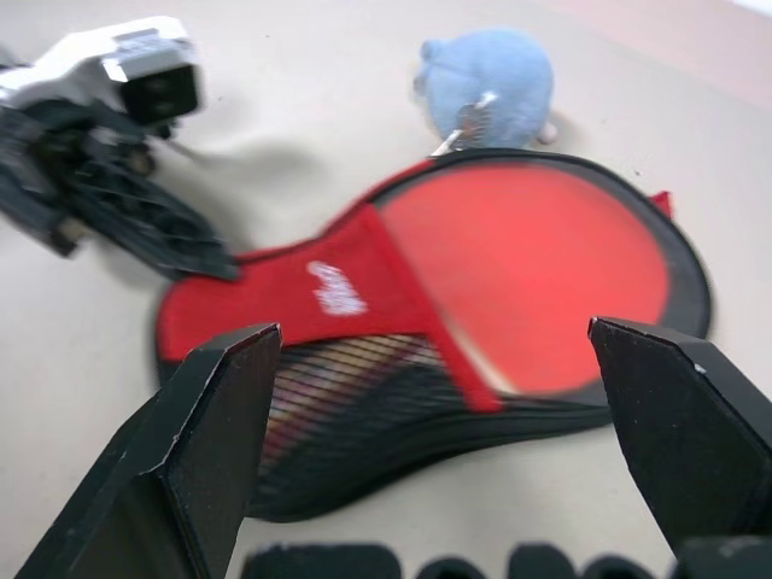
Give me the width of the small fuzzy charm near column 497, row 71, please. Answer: Approximately 3.1 inches.
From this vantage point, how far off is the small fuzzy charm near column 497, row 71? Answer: 10.4 inches from the camera.
